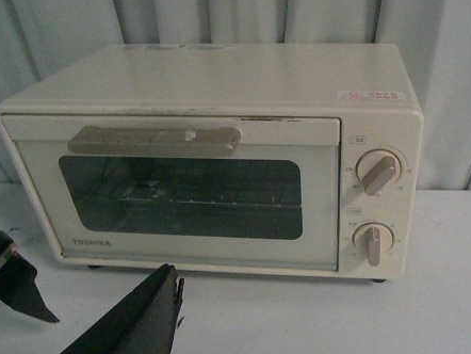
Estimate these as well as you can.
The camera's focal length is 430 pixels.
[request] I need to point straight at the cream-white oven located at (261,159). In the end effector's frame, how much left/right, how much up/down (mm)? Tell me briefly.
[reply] Go 38 mm left and 101 mm down.
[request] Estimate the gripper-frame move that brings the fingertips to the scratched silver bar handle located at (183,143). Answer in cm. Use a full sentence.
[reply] It's 9.5 cm left, 7.4 cm down and 21.7 cm forward in the gripper's frame.
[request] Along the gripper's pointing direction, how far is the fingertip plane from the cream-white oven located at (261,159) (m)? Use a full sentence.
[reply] The forward distance from the fingertips along the gripper's axis to the cream-white oven located at (261,159) is 0.241 m.
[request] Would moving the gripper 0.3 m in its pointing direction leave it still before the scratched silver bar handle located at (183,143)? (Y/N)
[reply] N
